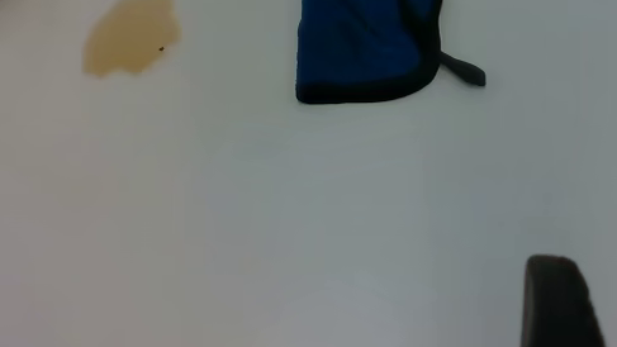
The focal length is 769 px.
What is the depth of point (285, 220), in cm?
50.2
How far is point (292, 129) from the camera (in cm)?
54.1
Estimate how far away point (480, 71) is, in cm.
55.9
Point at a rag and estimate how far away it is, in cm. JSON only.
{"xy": [367, 36], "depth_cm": 57.8}
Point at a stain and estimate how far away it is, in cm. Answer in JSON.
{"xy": [130, 33], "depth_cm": 59.9}
